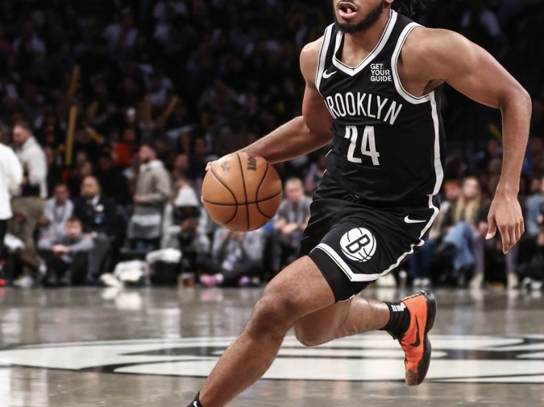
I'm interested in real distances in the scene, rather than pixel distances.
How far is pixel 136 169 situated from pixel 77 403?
11233 mm

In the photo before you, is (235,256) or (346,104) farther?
(235,256)

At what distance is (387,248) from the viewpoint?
15.8 feet

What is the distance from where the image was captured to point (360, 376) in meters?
6.96

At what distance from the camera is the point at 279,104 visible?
18.7 metres

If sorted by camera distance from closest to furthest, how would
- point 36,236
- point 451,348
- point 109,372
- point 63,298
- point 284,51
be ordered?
point 109,372, point 451,348, point 63,298, point 36,236, point 284,51

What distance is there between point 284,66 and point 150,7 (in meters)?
3.02

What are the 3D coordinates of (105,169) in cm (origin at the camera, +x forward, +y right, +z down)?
(1711, -208, -43)

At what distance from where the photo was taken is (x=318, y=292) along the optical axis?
4.53 meters

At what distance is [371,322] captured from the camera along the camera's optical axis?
542 centimetres

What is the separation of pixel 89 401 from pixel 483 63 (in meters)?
2.36

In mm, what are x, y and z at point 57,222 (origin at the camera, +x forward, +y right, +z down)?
(16313, -2545, 225)

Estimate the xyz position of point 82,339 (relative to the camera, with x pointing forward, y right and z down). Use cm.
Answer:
(899, -124, 89)

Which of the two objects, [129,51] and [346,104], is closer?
[346,104]

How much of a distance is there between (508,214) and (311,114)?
98 centimetres

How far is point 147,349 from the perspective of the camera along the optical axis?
8397 mm

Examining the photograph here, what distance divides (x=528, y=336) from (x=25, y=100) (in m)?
11.2

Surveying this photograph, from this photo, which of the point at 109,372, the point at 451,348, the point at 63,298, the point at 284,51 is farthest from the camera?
the point at 284,51

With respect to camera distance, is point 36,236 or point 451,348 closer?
point 451,348

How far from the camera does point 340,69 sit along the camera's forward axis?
193 inches

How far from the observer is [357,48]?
4919mm

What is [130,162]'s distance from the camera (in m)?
17.9

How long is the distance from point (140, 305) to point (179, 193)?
3877 millimetres
